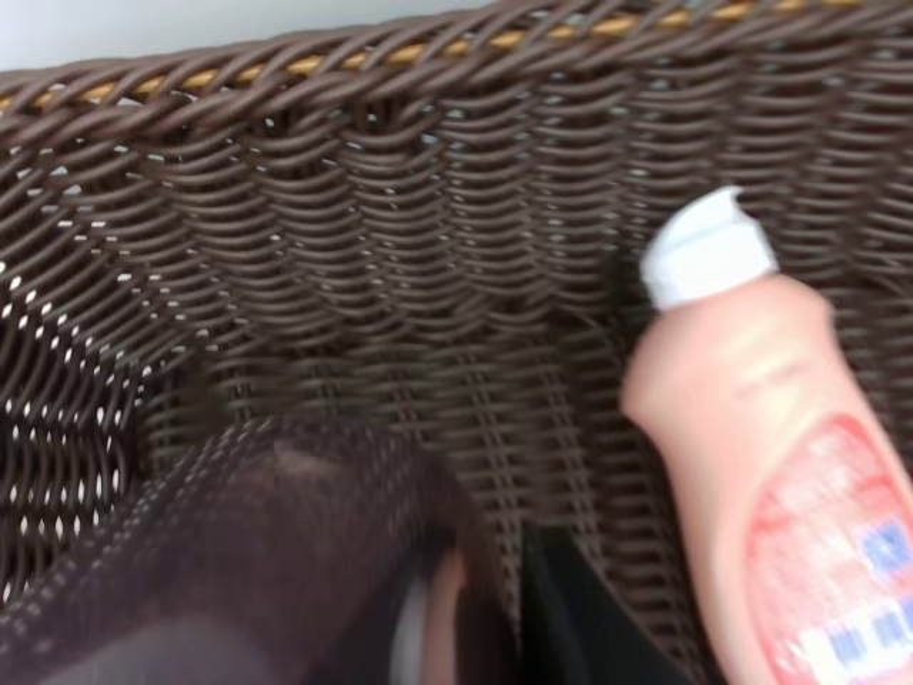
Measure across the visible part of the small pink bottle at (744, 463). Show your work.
Real size ≈ 4.7 cm
Edge pixels: (674, 490), (874, 414)
Size in pixels = √((874 − 674)² + (490 − 414)²) = 214 px
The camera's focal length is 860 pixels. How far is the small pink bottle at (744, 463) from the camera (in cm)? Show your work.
Depth = focal length × real size / size in pixels = 860 × 4.7 / 214 = 18.9 cm
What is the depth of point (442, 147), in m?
0.191
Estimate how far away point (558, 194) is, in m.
0.210
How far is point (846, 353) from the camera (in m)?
0.247
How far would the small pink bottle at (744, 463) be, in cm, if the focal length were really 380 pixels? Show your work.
Depth = focal length × real size / size in pixels = 380 × 4.7 / 214 = 8.3 cm
